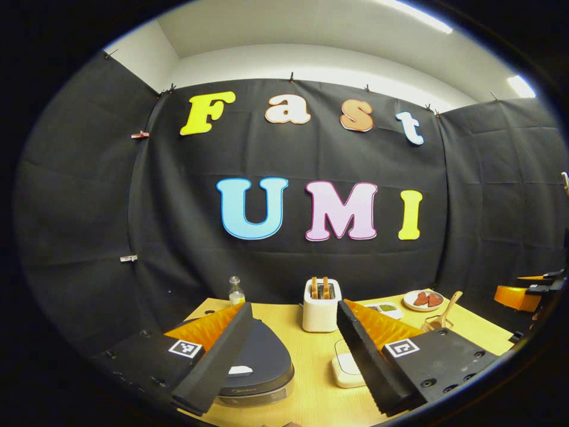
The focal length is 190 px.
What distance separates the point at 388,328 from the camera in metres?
0.08

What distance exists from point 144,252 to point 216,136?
774 millimetres

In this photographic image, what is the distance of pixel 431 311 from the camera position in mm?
468

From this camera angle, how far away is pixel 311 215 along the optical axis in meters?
0.82

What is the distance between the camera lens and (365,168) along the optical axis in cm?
77.3

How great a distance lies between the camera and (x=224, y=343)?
78 mm

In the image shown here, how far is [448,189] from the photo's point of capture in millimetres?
792

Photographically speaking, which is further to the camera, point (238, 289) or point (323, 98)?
point (323, 98)

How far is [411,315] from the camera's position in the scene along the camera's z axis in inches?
19.26

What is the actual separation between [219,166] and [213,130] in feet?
0.80

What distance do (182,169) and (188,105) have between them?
0.50 meters

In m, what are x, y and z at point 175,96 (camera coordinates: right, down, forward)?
(-0.742, -0.884, 0.865)

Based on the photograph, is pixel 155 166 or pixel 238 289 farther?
pixel 155 166

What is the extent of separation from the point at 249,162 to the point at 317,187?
340 mm

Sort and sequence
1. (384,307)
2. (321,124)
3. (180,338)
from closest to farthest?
(180,338) → (384,307) → (321,124)

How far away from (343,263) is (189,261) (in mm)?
722

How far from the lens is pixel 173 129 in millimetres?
857

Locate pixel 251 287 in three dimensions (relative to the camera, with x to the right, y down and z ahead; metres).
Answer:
(-0.158, 0.389, 0.813)

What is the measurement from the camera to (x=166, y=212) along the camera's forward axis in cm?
81.5

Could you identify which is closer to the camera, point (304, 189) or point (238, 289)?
point (238, 289)

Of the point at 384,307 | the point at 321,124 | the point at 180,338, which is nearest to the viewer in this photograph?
the point at 180,338

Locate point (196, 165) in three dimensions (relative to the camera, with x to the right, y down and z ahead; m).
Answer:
(-0.443, -0.272, 0.851)

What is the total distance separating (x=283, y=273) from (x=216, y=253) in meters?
0.33
